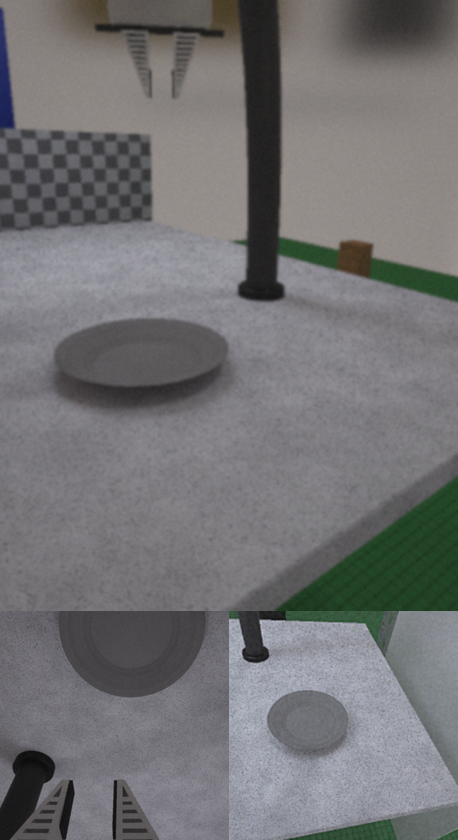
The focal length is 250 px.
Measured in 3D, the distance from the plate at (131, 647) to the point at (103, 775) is 30.9 cm.
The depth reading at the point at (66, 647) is 39.3 cm.
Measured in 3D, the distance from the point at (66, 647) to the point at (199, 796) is 48.1 cm.
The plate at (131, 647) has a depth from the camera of 40.9 cm.
